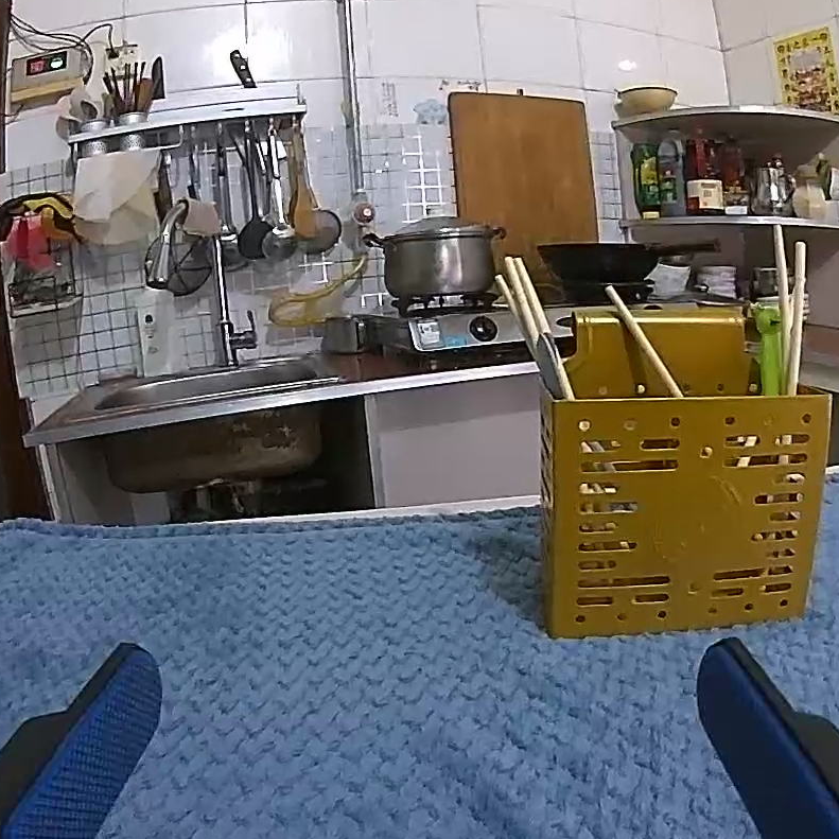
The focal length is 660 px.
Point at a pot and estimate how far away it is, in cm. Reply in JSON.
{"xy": [436, 257], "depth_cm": 130.6}
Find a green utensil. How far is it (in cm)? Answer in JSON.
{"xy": [769, 351], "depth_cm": 34.0}
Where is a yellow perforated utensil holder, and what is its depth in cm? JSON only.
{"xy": [680, 512], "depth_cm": 31.0}
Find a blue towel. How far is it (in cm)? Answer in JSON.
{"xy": [382, 745], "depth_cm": 26.4}
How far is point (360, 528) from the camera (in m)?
0.495
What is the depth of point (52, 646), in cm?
34.0
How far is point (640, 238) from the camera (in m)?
1.864
